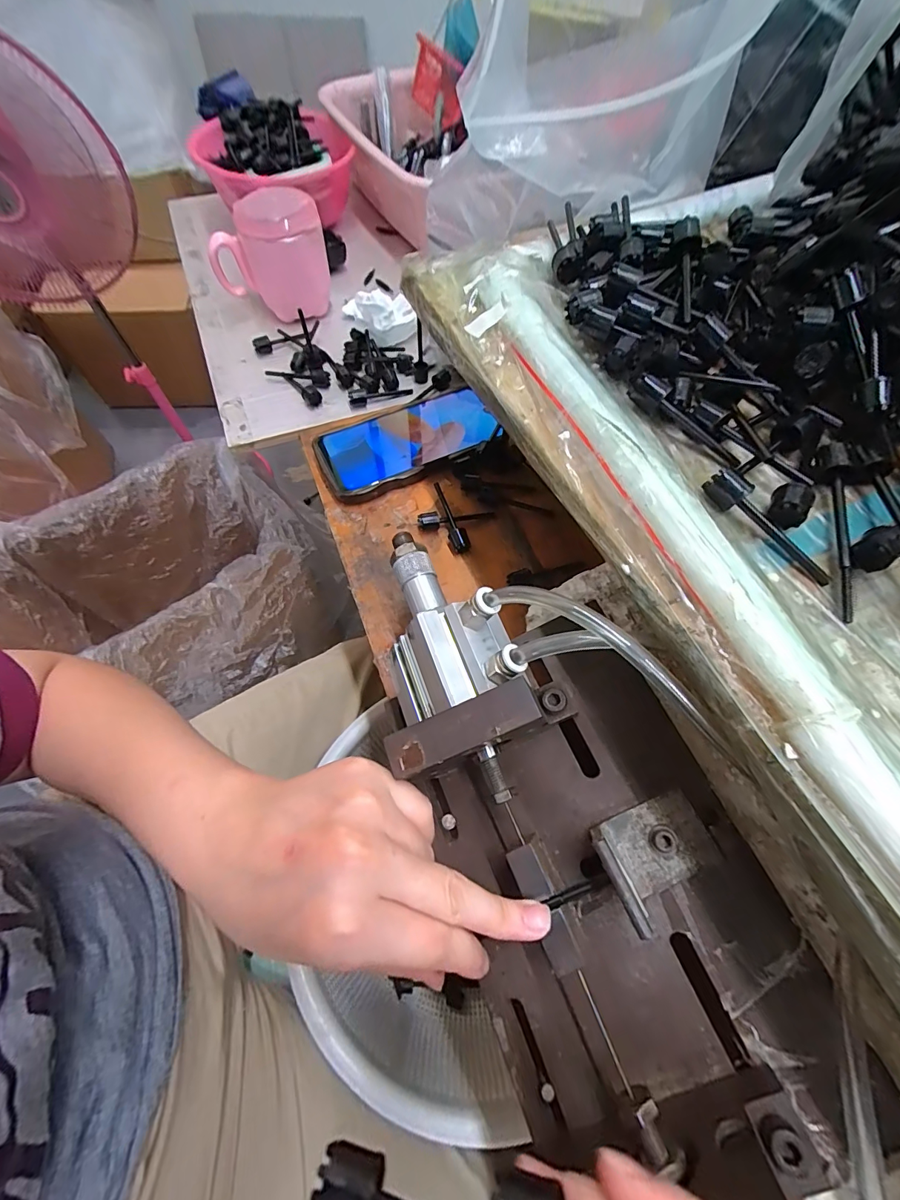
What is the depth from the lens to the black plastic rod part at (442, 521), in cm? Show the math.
Edges: (417, 524), (494, 513)
True span across the view ≈ 6.4 cm
Apparent span = sqrt((494 - 417)^2 + (524 - 513)^2) = 78 px
Focal length ≈ 430 px
Depth = focal length * true span / apparent span = 430 * 6.4 / 78 = 35.3 cm
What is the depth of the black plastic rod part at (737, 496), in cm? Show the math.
Edges: (720, 470), (820, 586)
True span across the view ≈ 6.7 cm
Apparent span = sqrt((820 - 720)^2 + (586 - 470)^2) = 153 px
Depth = focal length * true span / apparent span = 430 * 6.7 / 153 = 18.8 cm
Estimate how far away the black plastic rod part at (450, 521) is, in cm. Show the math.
Edges: (437, 482), (462, 555)
True span across the view ≈ 6.4 cm
Apparent span = sqrt((462 - 437)^2 + (555 - 482)^2) = 77 px
Depth = focal length * true span / apparent span = 430 * 6.4 / 77 = 35.7 cm
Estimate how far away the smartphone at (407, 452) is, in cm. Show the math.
Edges: (324, 476), (491, 413)
True span across the view ≈ 16.0 cm
Apparent span = sqrt((491 - 324)^2 + (476 - 413)^2) = 178 px
Depth = focal length * true span / apparent span = 430 * 16.0 / 178 = 38.7 cm
